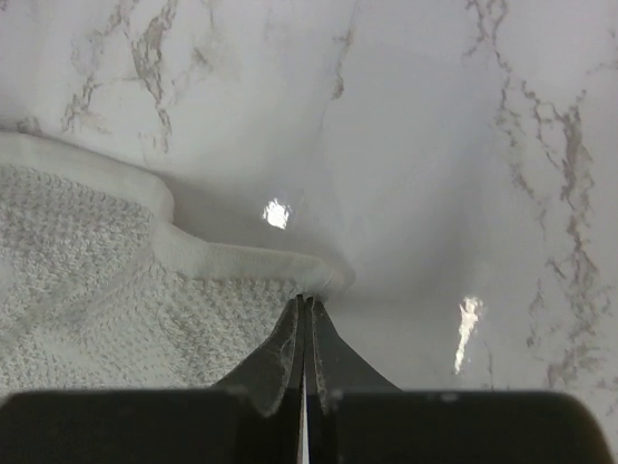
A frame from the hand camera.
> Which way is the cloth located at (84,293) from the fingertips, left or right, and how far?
From here, 8.5 centimetres to the left.
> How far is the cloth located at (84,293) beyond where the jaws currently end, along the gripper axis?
Roughly 1.5 centimetres.
